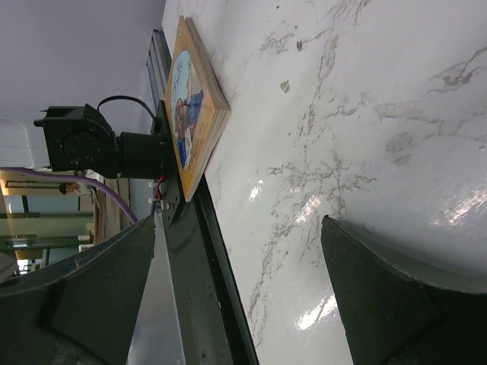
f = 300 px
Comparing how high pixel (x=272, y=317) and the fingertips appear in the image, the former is lower.
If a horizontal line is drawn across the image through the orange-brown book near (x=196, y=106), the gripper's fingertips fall below it.
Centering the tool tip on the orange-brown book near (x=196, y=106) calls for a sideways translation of 4 centimetres to the left.
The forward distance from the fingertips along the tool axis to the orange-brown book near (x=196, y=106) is 18 centimetres.
